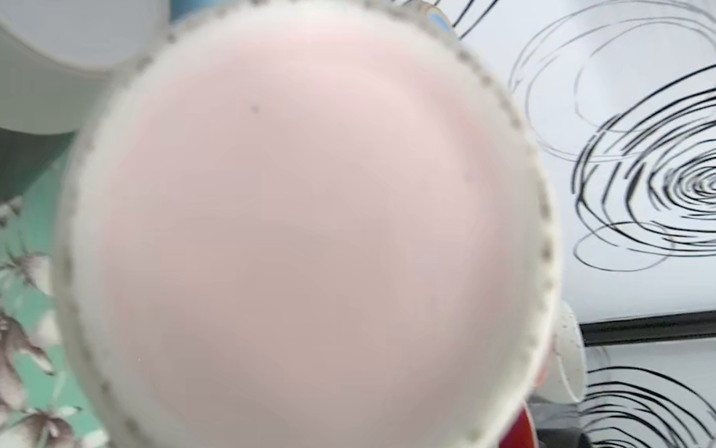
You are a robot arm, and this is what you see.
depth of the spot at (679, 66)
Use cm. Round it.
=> 52 cm or so.
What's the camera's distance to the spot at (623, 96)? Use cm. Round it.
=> Close to 55 cm.
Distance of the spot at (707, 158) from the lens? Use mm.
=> The spot at (707, 158) sits about 606 mm away.
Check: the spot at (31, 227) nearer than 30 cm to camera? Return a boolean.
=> true
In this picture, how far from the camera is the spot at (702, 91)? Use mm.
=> About 538 mm.
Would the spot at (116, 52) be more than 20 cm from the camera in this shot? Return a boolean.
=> false
